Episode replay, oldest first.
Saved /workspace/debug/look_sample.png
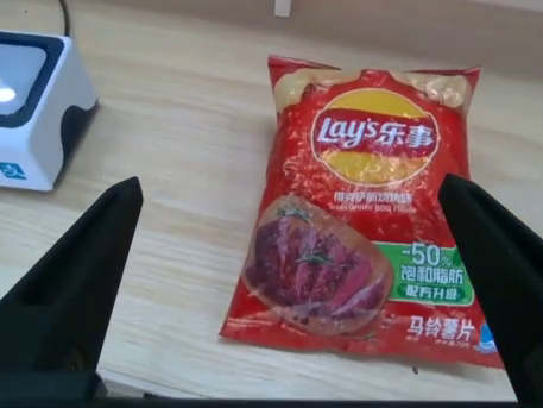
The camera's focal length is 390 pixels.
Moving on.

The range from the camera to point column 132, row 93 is 39.2 centimetres.
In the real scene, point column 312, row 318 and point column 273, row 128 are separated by 19.5 centimetres, point to point.
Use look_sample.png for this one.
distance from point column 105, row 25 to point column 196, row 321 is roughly 36.9 centimetres
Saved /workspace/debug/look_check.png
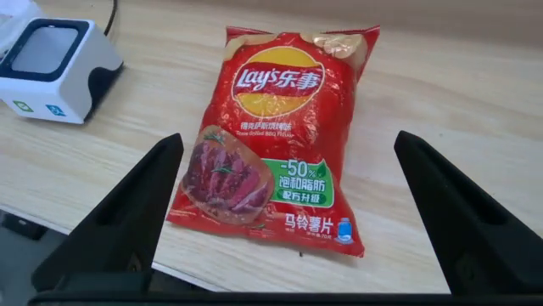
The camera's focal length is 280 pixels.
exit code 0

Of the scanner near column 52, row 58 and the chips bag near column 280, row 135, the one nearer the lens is the chips bag.
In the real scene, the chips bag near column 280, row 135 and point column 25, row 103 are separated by 33.2 centimetres, point to point.
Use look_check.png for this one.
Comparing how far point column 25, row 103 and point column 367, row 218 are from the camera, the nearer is point column 367, row 218.
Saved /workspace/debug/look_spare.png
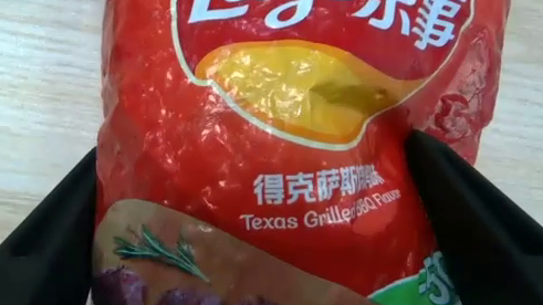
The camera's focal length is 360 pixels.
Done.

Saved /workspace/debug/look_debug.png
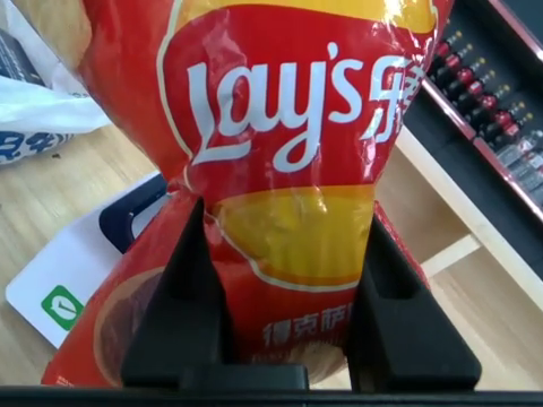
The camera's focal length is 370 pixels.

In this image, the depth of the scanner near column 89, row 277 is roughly 16.2 centimetres.
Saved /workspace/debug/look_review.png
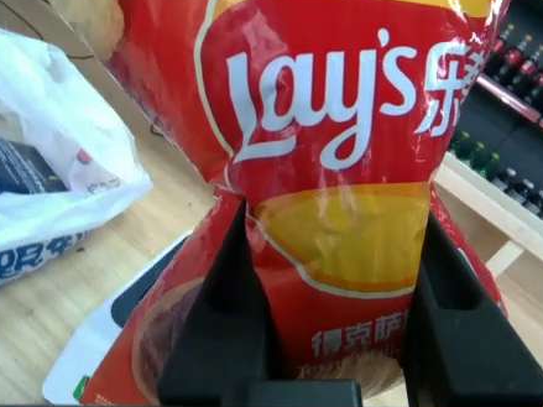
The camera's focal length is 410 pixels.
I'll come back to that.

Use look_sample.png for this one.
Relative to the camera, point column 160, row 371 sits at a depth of 26.0 centimetres.
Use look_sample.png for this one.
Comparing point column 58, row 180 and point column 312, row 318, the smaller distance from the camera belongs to point column 312, row 318.
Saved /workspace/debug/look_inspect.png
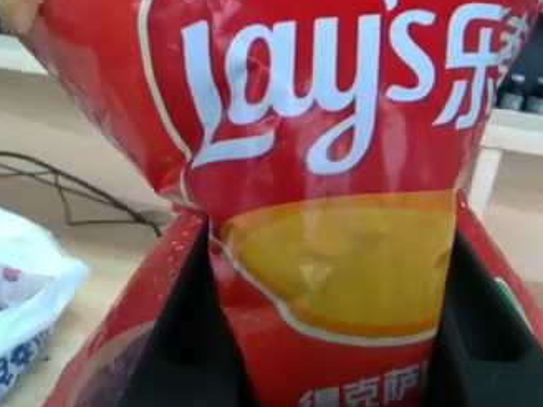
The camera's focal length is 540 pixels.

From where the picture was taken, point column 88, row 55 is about 7.3 centimetres away.
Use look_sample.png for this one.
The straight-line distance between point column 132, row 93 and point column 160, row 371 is 26.9 centimetres.
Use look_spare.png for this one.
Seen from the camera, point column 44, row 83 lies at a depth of 15.5 centimetres.
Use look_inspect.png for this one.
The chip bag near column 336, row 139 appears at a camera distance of 6.4 centimetres.
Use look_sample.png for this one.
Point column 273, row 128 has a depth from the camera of 37.6 centimetres.
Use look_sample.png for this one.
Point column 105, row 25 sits 45.1 centimetres from the camera.
